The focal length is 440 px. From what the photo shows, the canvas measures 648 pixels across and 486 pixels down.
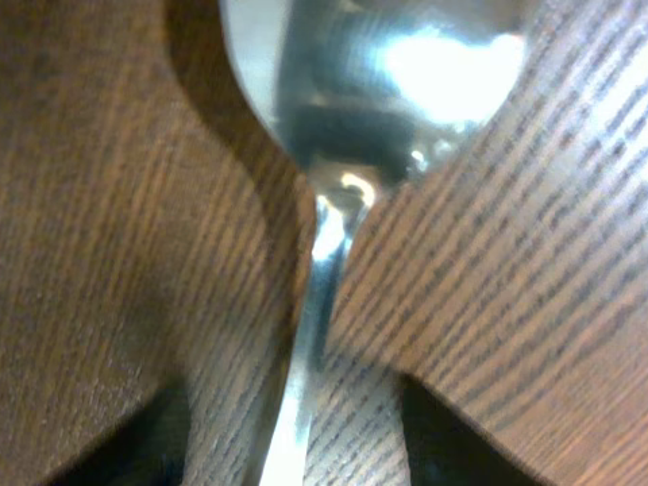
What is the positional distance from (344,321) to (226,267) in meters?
0.03

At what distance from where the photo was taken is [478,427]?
0.10 meters

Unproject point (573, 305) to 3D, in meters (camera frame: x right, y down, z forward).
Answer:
(0.049, 0.012, 0.090)

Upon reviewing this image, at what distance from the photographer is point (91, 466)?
0.188 ft

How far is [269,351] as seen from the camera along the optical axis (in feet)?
0.30

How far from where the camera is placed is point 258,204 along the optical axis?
0.08 metres

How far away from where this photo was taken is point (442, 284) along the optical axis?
3.40 inches

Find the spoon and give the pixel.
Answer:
[323,203]

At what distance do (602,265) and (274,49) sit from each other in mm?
73

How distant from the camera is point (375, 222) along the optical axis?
3.17 inches

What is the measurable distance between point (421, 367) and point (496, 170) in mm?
43

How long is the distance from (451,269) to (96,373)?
0.08 m

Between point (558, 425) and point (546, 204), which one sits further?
point (558, 425)

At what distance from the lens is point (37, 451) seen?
0.10 meters

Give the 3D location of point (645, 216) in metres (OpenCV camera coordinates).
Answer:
(0.058, -0.005, 0.083)

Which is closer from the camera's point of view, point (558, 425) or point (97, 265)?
point (97, 265)

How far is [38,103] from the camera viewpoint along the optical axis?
68 mm
